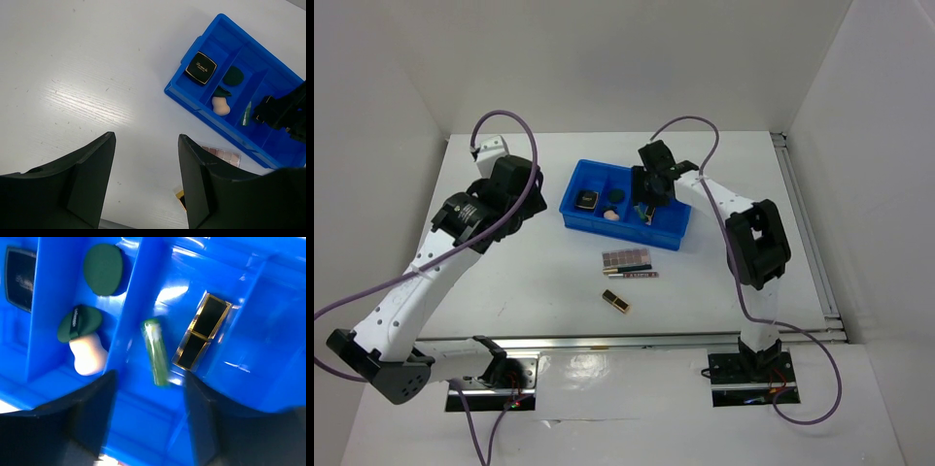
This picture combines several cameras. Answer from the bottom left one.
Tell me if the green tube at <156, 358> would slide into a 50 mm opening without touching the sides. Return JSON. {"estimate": true}
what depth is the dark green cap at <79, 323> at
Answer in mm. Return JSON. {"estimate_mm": 192}
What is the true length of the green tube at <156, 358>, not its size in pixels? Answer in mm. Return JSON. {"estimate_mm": 73}
